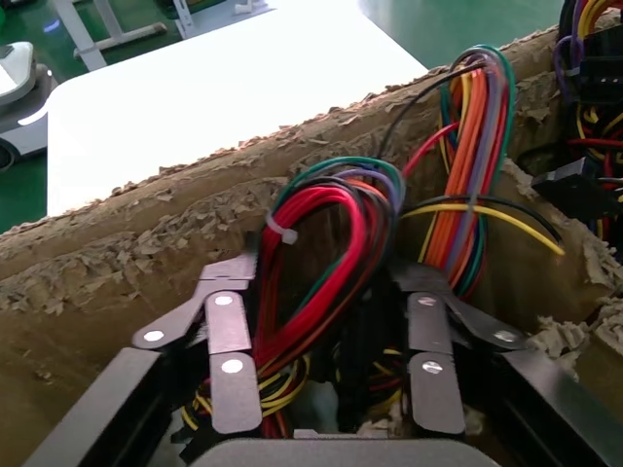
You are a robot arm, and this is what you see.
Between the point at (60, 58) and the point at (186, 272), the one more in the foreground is the point at (186, 272).
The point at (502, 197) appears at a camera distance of 0.163 m.
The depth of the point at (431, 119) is 0.169 m.
